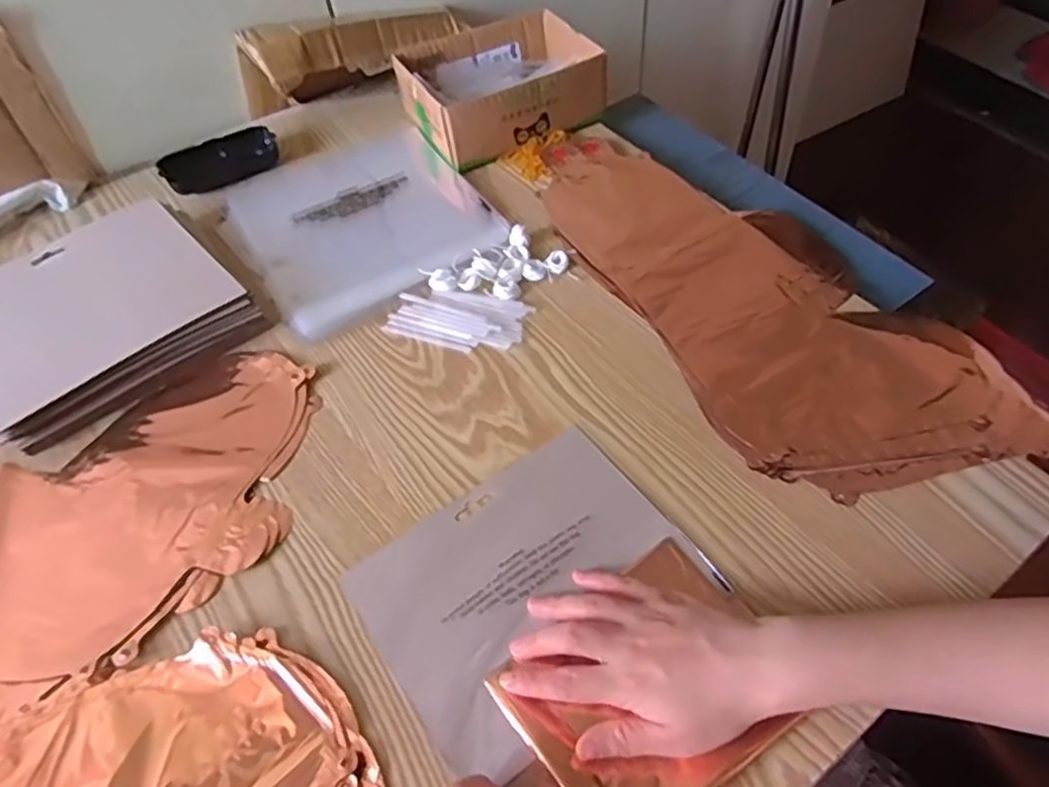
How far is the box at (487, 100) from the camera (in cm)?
72.7
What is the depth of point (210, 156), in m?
0.69
